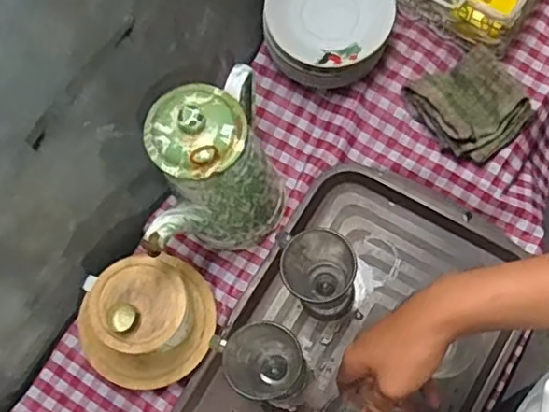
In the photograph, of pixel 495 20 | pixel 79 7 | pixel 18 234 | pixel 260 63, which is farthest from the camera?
pixel 260 63

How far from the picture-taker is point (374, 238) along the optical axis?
2.390 ft

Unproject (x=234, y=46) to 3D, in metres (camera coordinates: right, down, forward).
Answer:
(-0.045, -0.193, 0.775)

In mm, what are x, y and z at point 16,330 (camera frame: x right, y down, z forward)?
(-281, 139, 669)

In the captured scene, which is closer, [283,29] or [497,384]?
[497,384]

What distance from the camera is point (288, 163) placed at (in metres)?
0.773

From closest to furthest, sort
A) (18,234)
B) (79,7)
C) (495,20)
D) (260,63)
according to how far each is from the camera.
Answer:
1. (79,7)
2. (18,234)
3. (495,20)
4. (260,63)

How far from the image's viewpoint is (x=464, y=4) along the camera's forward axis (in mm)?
698

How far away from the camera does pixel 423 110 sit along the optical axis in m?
0.726

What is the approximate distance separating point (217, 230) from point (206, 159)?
14.7 centimetres

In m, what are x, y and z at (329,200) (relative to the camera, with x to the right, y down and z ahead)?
(0.070, -0.005, 0.747)

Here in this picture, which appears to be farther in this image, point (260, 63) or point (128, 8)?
point (260, 63)

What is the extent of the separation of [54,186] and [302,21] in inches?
13.17

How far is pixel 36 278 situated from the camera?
2.167ft

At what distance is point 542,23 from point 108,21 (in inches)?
20.71

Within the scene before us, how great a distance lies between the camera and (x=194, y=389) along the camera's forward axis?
690 millimetres

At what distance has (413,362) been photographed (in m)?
0.421

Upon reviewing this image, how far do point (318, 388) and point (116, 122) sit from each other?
366 millimetres

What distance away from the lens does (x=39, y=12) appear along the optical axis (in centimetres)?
49.5

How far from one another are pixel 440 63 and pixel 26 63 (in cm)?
48.1

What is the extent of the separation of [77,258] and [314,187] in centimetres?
29.2

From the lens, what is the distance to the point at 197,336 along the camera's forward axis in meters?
0.674

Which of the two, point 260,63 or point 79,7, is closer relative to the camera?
point 79,7
